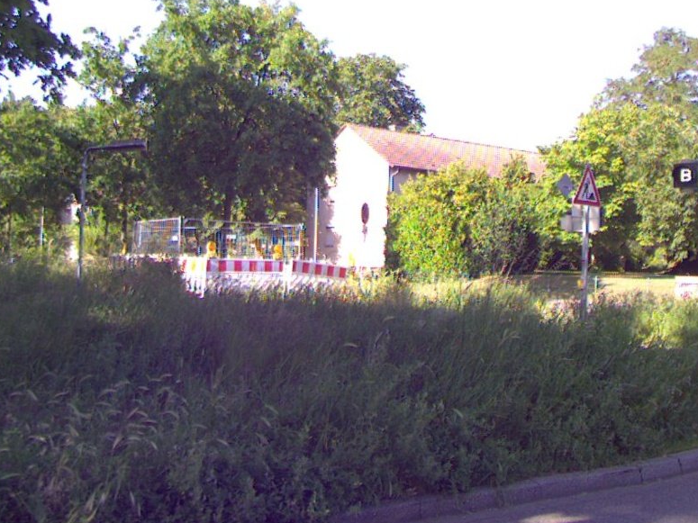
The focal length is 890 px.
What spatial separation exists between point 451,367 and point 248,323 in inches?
89.8

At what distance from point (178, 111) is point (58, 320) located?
26.1 meters

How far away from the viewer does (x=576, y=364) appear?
7229 mm

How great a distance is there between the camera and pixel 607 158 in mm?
39676

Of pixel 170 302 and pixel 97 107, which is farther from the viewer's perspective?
pixel 97 107

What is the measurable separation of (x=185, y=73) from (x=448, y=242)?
19468mm

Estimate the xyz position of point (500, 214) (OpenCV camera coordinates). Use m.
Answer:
(7.52, -2.24, 44.64)

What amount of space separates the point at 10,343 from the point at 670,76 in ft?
174

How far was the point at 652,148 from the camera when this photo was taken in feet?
107

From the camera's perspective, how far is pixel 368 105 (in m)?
78.8

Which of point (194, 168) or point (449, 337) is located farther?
point (194, 168)

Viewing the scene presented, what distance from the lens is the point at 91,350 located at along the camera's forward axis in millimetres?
6517

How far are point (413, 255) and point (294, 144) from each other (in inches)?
700

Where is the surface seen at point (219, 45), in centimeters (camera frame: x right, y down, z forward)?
(-474, -758, 3190)

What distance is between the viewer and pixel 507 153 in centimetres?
5967

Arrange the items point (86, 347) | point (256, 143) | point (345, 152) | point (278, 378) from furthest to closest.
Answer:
point (345, 152), point (256, 143), point (278, 378), point (86, 347)

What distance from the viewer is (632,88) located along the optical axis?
53862mm

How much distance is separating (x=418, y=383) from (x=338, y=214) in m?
54.5

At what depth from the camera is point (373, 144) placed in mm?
58015

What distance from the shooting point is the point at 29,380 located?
682 centimetres

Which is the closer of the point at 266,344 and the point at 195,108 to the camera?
the point at 266,344

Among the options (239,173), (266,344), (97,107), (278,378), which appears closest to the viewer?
(278,378)

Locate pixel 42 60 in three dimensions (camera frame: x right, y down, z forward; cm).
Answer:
(-244, -154, 693)
